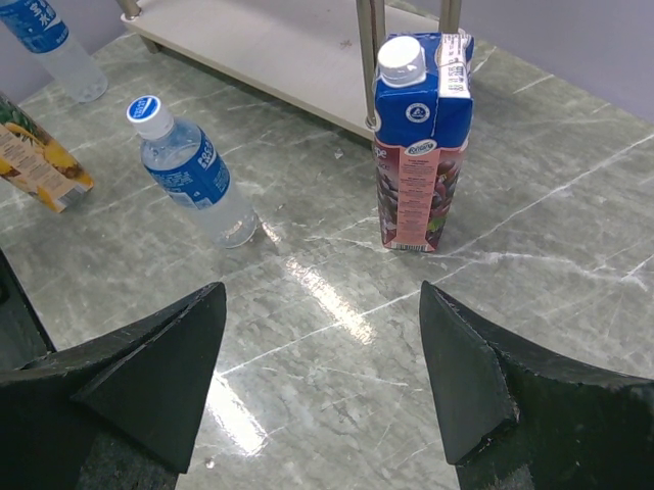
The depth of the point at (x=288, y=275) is 469 mm.
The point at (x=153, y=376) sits 93 mm from the camera.
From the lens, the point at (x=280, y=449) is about 389 mm away.
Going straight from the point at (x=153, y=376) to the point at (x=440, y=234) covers 381 mm.
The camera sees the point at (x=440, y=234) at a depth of 437 mm.
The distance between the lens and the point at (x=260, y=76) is 530 mm.
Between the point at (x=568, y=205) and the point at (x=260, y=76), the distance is 414 mm.
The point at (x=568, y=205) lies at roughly 457 mm from the camera.
